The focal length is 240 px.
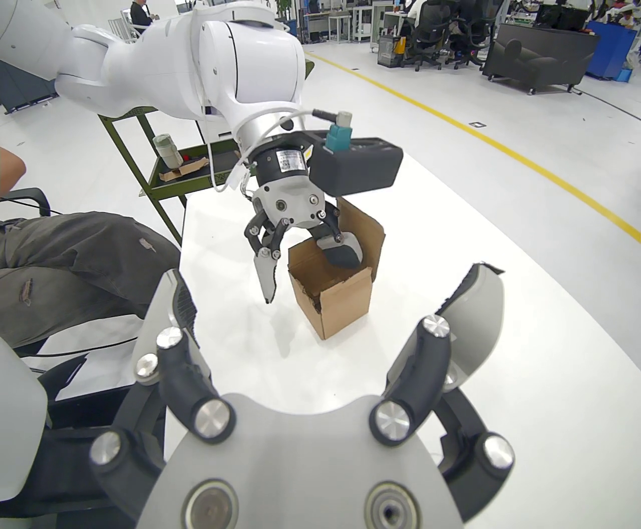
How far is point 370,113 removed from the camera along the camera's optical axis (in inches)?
79.19

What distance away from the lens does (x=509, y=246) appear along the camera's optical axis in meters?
0.407

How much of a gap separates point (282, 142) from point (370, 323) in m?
0.268

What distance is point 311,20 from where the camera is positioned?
10.529 ft

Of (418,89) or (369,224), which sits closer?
(369,224)

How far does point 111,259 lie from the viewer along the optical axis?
21.93 inches

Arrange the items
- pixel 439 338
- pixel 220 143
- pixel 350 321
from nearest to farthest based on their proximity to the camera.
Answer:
pixel 439 338 → pixel 350 321 → pixel 220 143

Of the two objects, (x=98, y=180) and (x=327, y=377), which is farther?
(x=98, y=180)

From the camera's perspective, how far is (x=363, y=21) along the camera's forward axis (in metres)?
3.060

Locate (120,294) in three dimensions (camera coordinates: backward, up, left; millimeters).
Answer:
(-585, -108, 490)

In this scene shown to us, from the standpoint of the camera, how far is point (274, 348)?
1.117 ft

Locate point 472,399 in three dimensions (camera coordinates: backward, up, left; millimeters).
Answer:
(-269, -175, -187)

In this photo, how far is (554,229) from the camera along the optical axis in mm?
1160

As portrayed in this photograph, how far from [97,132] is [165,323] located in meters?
3.375

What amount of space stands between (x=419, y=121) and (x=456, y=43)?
4.833 feet

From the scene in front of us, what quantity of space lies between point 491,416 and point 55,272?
863 millimetres

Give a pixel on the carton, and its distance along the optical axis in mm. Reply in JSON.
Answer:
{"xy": [345, 300], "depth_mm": 297}

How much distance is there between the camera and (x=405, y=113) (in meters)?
1.985
